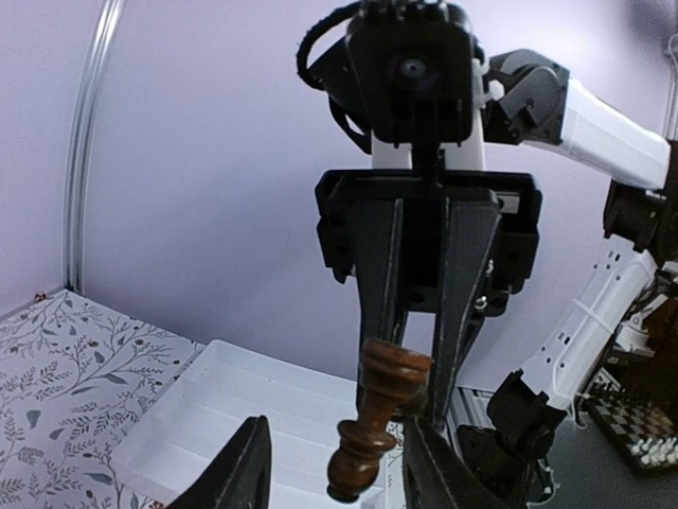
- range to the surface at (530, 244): 15 cm.
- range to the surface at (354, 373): 59 cm.
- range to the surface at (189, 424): 37 cm.
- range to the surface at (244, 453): 7 cm.
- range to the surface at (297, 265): 56 cm.
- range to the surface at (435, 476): 7 cm.
